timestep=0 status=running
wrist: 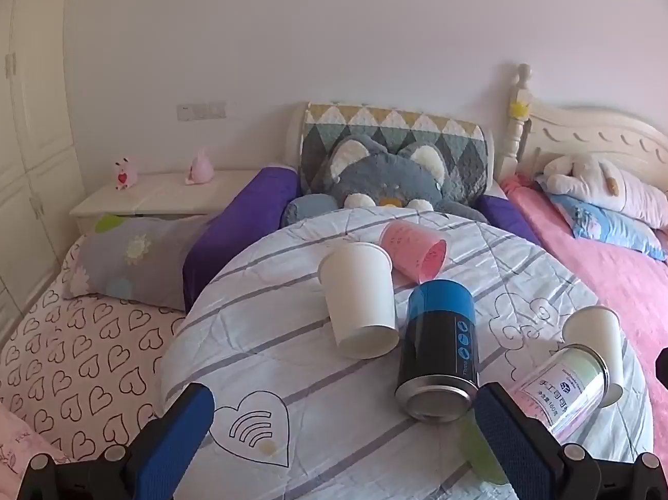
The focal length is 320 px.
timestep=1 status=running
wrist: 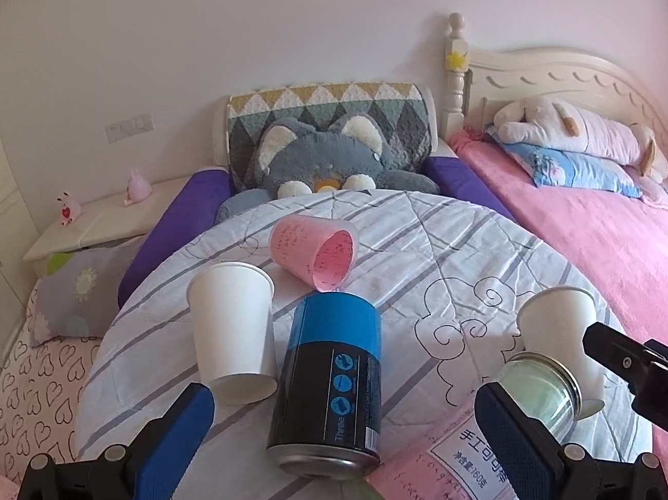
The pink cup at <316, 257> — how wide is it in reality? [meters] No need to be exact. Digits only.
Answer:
0.08
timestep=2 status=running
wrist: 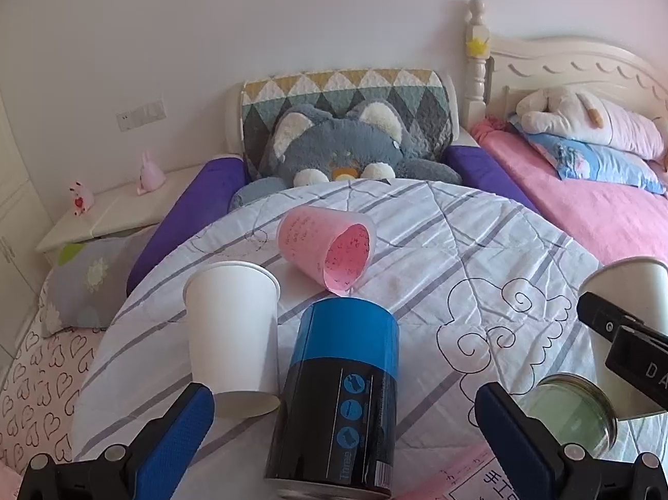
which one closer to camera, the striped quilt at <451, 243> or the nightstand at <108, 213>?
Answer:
striped quilt
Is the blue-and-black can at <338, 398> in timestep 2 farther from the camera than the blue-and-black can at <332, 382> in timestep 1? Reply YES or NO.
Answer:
NO
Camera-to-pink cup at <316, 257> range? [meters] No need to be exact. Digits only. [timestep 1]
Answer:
0.27
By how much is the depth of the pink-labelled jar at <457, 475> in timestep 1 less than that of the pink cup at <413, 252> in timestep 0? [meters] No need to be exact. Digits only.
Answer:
0.21
